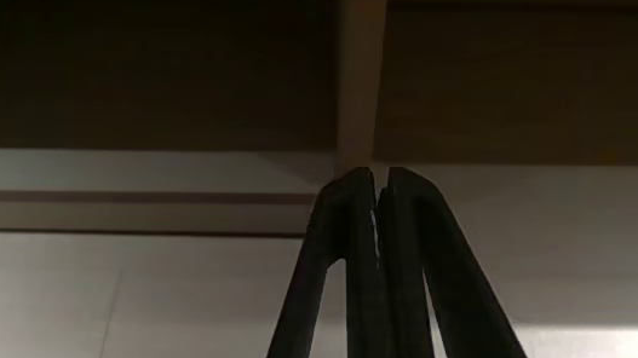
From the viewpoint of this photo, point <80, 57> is 1.100 m away.
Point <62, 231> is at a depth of 0.969 m.
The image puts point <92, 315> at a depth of 0.889 m.
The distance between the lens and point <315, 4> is 1.165 m.
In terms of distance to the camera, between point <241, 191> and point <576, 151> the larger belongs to point <576, 151>.
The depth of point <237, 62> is 1.096 m.
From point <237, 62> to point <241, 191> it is 0.246 m.
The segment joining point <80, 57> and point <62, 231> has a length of 0.267 m.
